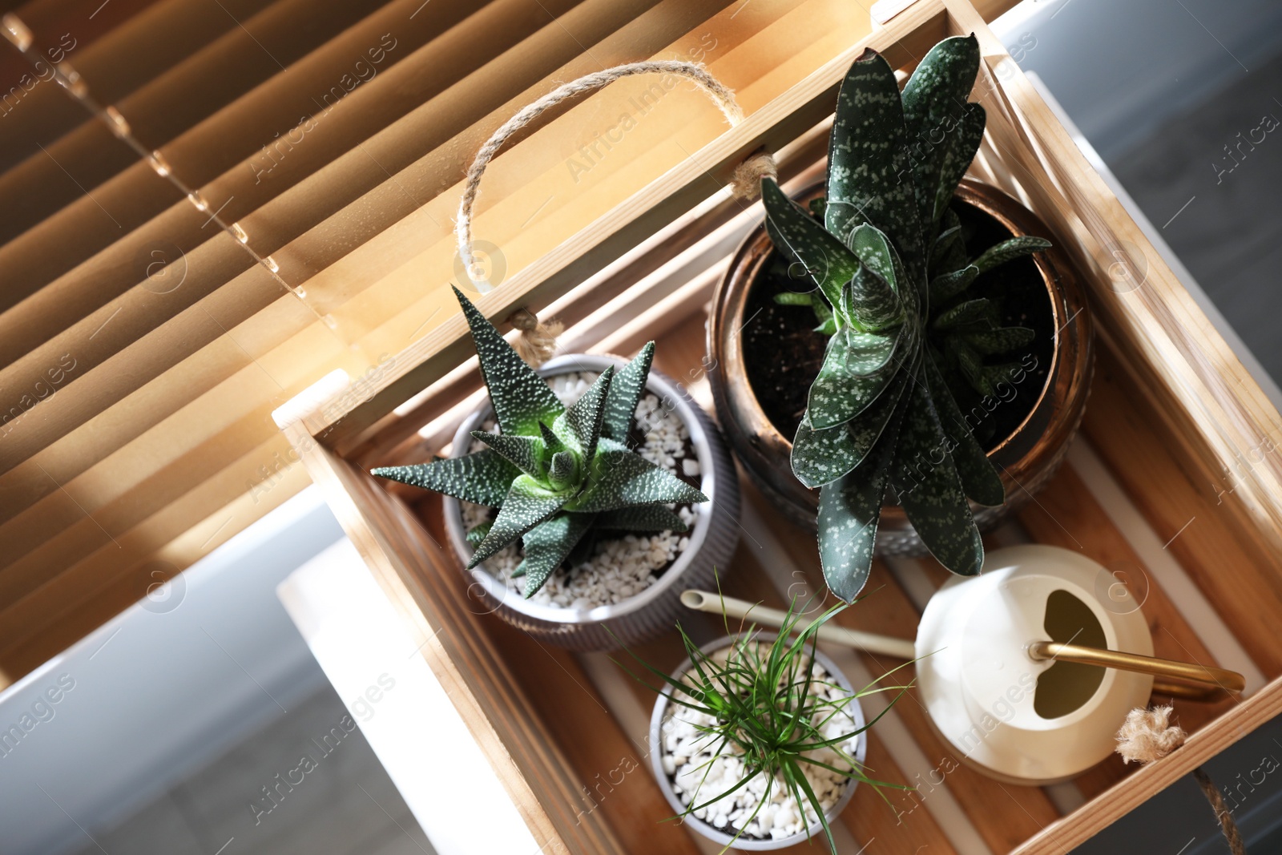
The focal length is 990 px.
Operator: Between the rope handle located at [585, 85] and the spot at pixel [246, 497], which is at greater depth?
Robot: the spot at pixel [246, 497]
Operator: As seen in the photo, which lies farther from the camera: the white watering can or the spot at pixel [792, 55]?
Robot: the spot at pixel [792, 55]
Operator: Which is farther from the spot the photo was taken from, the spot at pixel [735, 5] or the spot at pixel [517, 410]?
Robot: the spot at pixel [735, 5]
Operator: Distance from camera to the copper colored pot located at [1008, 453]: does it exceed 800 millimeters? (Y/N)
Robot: N
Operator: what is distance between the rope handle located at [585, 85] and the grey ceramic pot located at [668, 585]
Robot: around 224 millimeters
